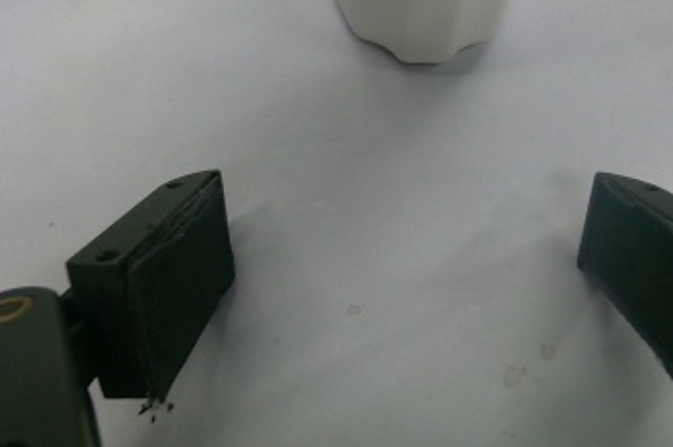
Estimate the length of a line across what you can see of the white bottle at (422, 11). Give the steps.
Actual size: about 4.4 cm
Endpoints: (342, 11), (501, 11)
Size in the image = 501 - 342 = 159 px
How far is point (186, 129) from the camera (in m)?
0.116
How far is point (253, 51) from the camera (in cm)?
12.7
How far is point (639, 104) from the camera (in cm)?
12.3
